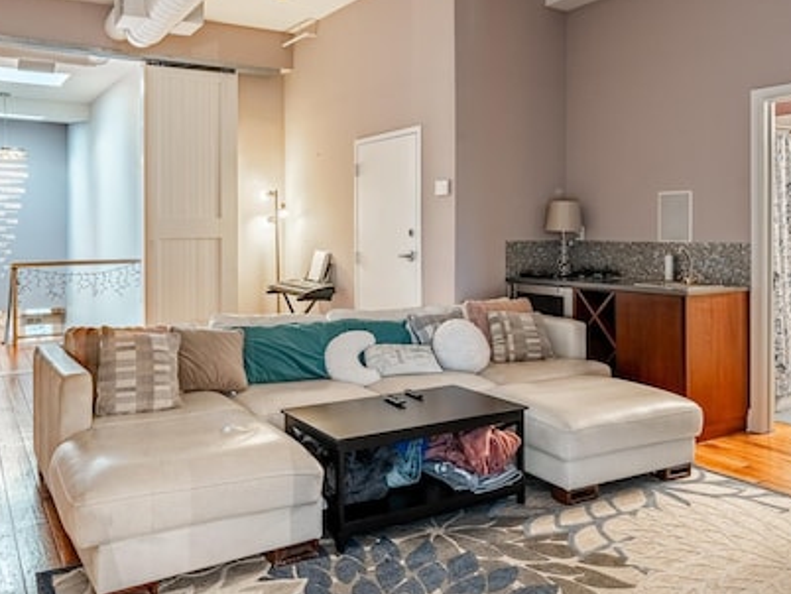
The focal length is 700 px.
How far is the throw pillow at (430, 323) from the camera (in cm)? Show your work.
Opposite edges: (406, 326), (462, 317)
Physical span ≈ 35.3 cm
Apparent span = sqrt((462 - 406)^2 + (326 - 317)^2) = 57 px
Depth = focal length * physical span / apparent span = 700 * 35.3 / 57 = 433.5 cm
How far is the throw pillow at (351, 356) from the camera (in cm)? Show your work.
Opposite edges: (327, 374), (379, 374)
Physical span ≈ 29.4 cm
Apparent span = 379 - 327 = 52 px
Depth = focal length * physical span / apparent span = 700 * 29.4 / 52 = 395.8 cm
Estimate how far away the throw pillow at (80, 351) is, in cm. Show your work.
Opposite edges: (94, 327), (94, 378)
Physical span ≈ 25.1 cm
Apparent span = 378 - 327 = 51 px
Depth = focal length * physical span / apparent span = 700 * 25.1 / 51 = 344.5 cm
